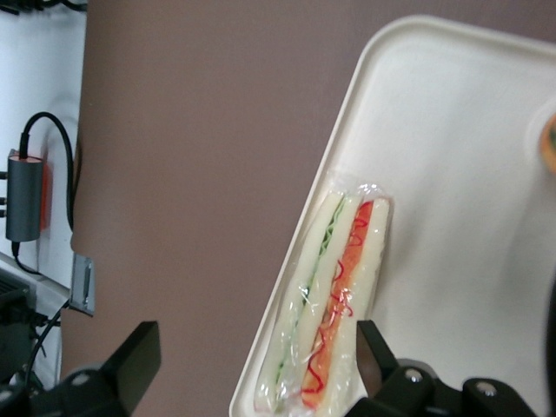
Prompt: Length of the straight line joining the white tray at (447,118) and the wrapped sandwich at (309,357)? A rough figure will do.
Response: ~7 inches

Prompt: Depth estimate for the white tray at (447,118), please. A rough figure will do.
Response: ~9 inches

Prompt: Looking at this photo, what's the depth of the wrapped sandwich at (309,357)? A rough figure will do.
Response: ~9 inches

